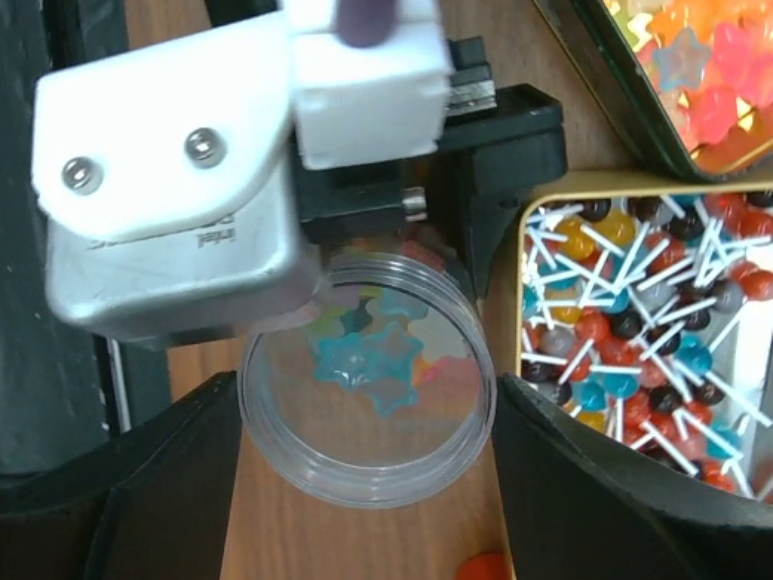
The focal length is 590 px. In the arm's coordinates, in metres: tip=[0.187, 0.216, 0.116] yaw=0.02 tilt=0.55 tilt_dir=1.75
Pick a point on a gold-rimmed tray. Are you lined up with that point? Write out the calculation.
Gold-rimmed tray: pixel (625, 111)
Going straight down, the gripper lands at: (380, 331)
Gap right in the picture ~ 0.080 m
Gap up in the picture ~ 0.067 m
Picture right, in the arm's axes = (cos(yaw), sin(yaw)) = (cos(0.02), sin(0.02)) = (1.000, 0.020)
Picture up, in the arm's axes = (-sin(yaw), cos(yaw)) = (-0.020, 1.000)
Move = gap right * picture right + gap up * picture up = 0.080 * (1.000, 0.020) + 0.067 * (-0.020, 1.000) = (0.079, 0.069) m
New position = tip + move = (0.187, 0.216) + (0.079, 0.069) = (0.266, 0.285) m
Distance to move = sqrt(0.079**2 + 0.069**2) = 0.105 m
Lined up (within 0.02 m)? 0.105 >= 0.02, so no
